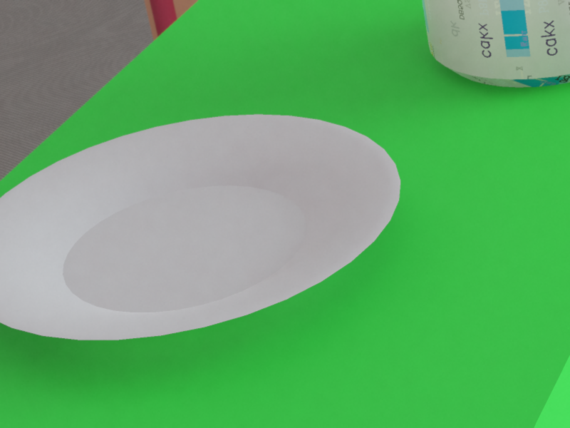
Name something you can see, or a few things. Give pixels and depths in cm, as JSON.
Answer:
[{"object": "plate", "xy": [189, 225], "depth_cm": 57.3}]

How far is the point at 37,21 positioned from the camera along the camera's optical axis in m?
4.45

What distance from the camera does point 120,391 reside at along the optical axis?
500mm

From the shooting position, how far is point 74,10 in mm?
4470

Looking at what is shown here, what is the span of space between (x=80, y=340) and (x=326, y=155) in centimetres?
10.8

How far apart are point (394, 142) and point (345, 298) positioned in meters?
0.10

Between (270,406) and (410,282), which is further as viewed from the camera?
(410,282)

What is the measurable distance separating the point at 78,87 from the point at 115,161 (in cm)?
344.8

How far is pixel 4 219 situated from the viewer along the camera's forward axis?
579 millimetres

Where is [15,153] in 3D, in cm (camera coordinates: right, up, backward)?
(-57.3, 12.8, -375.8)

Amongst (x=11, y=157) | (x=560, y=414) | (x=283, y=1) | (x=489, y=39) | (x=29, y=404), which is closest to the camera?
(x=560, y=414)

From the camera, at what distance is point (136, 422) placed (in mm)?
485

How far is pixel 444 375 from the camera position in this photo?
0.48 meters

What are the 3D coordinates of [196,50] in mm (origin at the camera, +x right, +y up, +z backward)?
(-36, 66, -715)

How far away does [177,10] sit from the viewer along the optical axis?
214.1 cm

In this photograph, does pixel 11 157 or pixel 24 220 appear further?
pixel 11 157

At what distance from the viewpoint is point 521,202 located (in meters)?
0.56

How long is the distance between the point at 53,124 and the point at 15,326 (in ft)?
11.09
